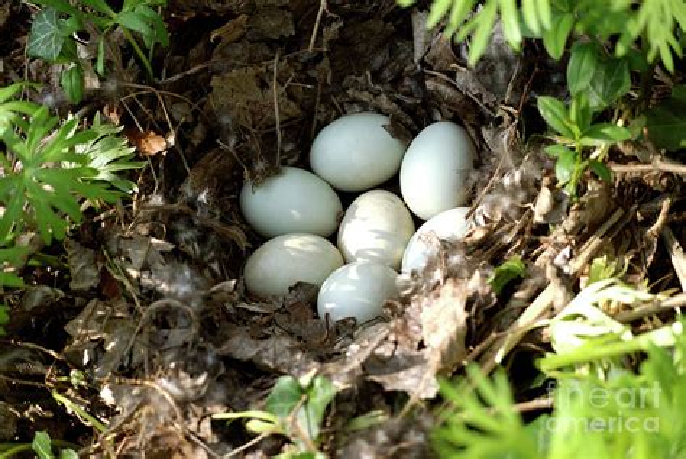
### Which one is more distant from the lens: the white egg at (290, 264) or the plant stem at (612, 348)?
the white egg

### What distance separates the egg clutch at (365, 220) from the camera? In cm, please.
83.6cm

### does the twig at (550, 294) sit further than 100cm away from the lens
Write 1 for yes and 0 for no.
0

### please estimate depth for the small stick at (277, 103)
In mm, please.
872mm

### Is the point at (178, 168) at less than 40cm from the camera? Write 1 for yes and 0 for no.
0

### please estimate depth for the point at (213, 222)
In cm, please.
81.9cm

